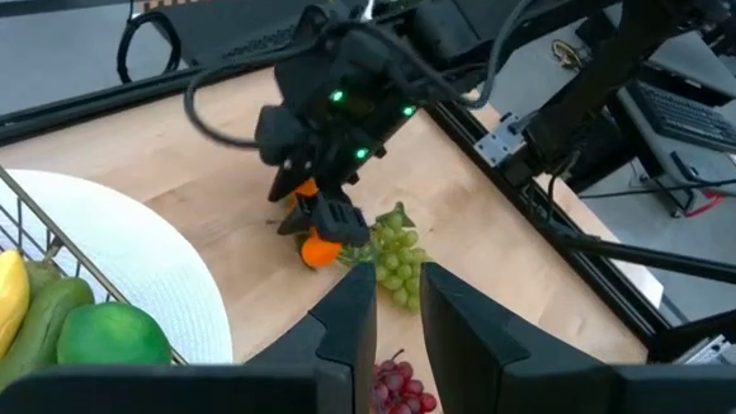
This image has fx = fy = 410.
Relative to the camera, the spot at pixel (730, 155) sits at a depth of forty-six inches.
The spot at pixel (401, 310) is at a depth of nineteen inches.
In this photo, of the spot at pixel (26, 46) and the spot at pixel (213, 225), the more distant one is the spot at pixel (26, 46).
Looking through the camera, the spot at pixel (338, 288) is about three inches away.
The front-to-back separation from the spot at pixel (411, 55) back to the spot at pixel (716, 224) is one hundred thirteen inches.
